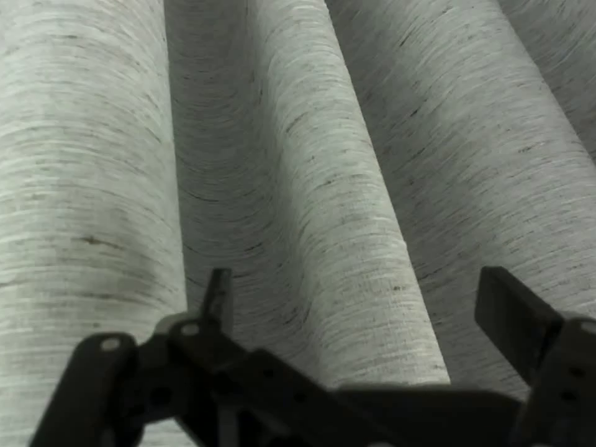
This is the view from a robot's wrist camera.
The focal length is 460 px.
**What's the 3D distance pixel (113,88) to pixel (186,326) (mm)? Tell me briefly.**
As the crow flies, pixel (113,88) to pixel (186,326) is 136 millimeters.

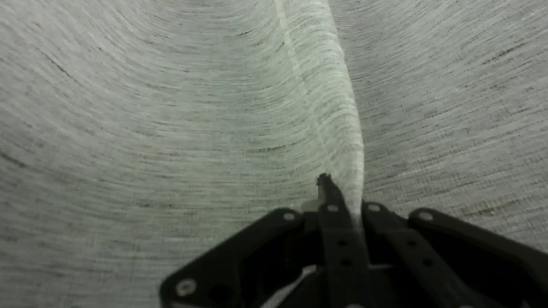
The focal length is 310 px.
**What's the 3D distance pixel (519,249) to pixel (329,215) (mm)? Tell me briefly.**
As the crow flies, pixel (519,249) to pixel (329,215) is 61 millimeters.

